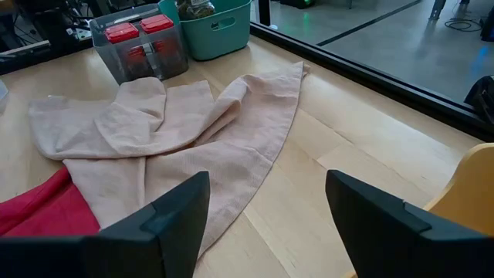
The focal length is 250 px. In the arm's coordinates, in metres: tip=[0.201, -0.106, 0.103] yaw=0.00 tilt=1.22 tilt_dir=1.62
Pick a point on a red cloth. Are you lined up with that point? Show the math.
Red cloth: at (49, 211)
Spot straight below the gripper: below the image
Offset right in the image ≈ -0.221 m
Offset up in the image ≈ 0.068 m
Image right, in the arm's axes = (cos(yaw), sin(yaw)) = (cos(0.00), sin(0.00)) = (1.000, 0.000)
Image up, in the arm's axes = (-sin(yaw), cos(yaw)) = (0.000, 1.000)
Move = offset right × image right + offset up × image up = -0.221 × (1.000, 0.000) + 0.068 × (0.000, 1.000) = (-0.221, 0.068) m
Target = tip + move = (0.201, -0.106) + (-0.221, 0.068) = (-0.020, -0.038) m
Distance to move = √((-0.221)² + 0.068²) = 0.231 m
Lined up (within 0.02 m)? 0.231 ≥ 0.02, so no
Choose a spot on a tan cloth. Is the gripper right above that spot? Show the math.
Tan cloth: at (184, 137)
Spot straight below the gripper: below the image
Offset right in the image ≈ -0.098 m
Offset up in the image ≈ 0.157 m
Image right, in the arm's axes = (cos(yaw), sin(yaw)) = (cos(0.00), sin(0.00)) = (1.000, 0.000)
Image up, in the arm's axes = (-sin(yaw), cos(yaw)) = (0.000, 1.000)
Move = offset right × image right + offset up × image up = -0.098 × (1.000, 0.000) + 0.157 × (0.000, 1.000) = (-0.098, 0.157) m
Target = tip + move = (0.201, -0.106) + (-0.098, 0.157) = (0.103, 0.051) m
Distance to move = √((-0.098)² + 0.157²) = 0.185 m
Lined up (within 0.02 m)? 0.185 ≥ 0.02, so no
